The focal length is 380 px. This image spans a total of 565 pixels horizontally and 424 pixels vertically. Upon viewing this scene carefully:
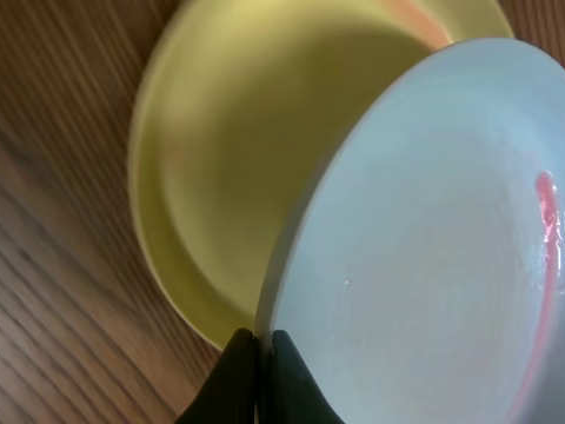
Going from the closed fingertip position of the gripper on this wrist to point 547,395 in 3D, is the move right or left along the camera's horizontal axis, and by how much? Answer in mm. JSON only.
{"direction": "right", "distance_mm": 109}

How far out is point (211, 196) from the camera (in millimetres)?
156

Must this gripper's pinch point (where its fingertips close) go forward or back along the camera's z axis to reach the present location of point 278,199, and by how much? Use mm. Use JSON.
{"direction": "forward", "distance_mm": 73}

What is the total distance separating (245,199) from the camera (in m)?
0.162

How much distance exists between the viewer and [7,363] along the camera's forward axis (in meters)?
0.143

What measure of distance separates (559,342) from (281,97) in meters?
0.147

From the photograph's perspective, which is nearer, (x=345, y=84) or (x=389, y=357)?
(x=389, y=357)

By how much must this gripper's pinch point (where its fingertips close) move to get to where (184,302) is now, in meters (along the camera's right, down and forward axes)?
(-0.032, 0.001, 0.054)

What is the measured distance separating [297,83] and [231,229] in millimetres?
67

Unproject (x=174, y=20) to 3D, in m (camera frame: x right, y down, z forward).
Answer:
(-0.037, -0.066, 0.129)

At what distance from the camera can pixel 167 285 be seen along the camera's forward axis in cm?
14.2

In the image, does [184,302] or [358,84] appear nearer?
[184,302]

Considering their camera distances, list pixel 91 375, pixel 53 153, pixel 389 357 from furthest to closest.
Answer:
pixel 91 375 > pixel 53 153 > pixel 389 357

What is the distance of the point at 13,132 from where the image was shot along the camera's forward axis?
0.127 m

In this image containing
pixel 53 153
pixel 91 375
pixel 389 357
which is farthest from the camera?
pixel 91 375

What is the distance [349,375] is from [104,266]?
10.2cm

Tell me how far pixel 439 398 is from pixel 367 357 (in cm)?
4.1

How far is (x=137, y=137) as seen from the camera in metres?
0.130

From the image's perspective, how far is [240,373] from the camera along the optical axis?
6.9cm

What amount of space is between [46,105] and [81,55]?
0.070 feet

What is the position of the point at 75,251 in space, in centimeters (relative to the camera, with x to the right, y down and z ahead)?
(-8.0, 1.5, 14.4)

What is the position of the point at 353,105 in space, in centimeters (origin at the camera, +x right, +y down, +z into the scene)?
(3.1, -4.7, 17.1)

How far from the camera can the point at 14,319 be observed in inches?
5.54

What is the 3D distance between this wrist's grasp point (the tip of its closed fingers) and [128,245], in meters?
0.081

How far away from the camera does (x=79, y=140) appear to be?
0.443ft

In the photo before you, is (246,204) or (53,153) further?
(246,204)

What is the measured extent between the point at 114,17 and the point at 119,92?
1.00 inches
